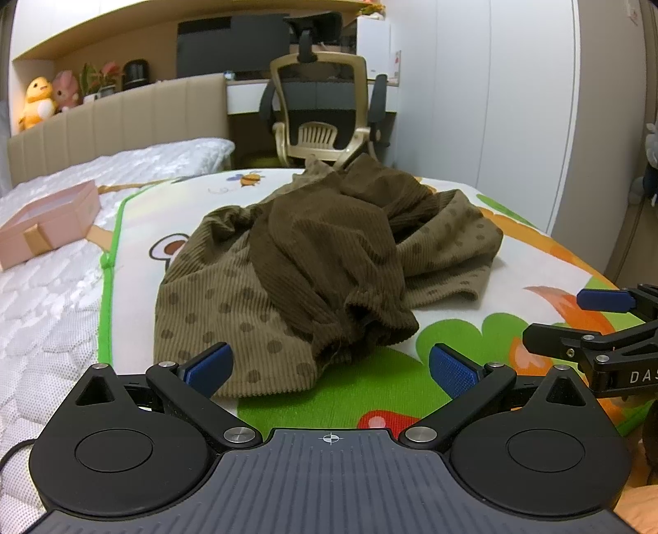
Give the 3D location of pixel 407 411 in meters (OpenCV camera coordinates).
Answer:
(0.050, 0.085, 0.180)

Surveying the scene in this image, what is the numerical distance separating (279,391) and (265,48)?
6.437ft

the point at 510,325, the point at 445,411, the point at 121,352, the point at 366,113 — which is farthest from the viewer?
the point at 366,113

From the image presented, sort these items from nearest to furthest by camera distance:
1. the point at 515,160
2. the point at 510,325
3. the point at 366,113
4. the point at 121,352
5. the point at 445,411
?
the point at 445,411, the point at 121,352, the point at 510,325, the point at 515,160, the point at 366,113

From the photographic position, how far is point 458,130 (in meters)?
1.097

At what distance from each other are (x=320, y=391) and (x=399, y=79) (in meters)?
1.808

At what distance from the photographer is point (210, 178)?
568mm

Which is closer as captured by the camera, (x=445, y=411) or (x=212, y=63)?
(x=445, y=411)

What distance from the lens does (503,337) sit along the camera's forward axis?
0.235 meters

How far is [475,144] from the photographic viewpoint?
101.8 centimetres

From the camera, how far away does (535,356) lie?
212mm

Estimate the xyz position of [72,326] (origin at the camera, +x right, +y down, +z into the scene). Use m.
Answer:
(-0.251, 0.048, 0.227)

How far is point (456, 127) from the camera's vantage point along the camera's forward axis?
110.9cm

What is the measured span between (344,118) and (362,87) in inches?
10.45

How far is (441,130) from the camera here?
4.027ft

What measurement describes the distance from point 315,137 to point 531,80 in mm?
963

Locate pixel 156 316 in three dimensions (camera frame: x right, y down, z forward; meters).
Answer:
(-0.136, 0.031, 0.218)

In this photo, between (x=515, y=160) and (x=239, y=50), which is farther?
(x=239, y=50)

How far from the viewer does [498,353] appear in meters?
0.219

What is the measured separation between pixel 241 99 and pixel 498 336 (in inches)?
62.00

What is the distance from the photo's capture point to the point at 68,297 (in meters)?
0.269

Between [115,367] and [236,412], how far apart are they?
10.1 cm
